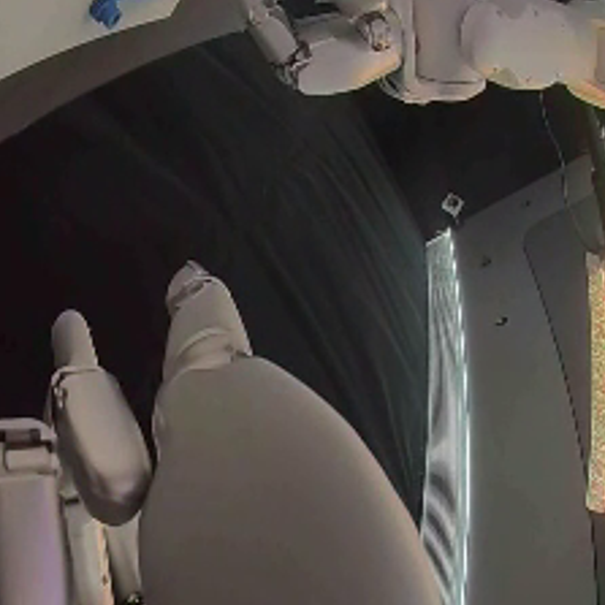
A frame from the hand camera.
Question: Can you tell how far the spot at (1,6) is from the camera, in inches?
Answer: 5.8

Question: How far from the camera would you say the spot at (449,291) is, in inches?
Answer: 108.6

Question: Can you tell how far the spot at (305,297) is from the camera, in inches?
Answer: 44.5

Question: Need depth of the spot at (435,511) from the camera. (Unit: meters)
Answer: 1.535

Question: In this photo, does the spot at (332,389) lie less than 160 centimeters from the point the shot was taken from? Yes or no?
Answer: Yes.

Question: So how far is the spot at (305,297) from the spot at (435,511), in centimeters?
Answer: 103.7

